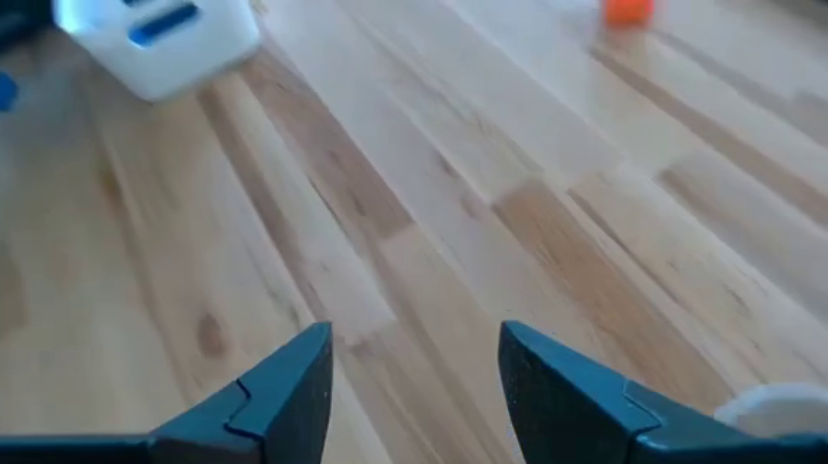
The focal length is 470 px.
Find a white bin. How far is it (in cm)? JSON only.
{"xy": [163, 42], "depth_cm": 37.5}
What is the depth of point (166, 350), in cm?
30.5
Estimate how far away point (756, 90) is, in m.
0.30
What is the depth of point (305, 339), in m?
0.10
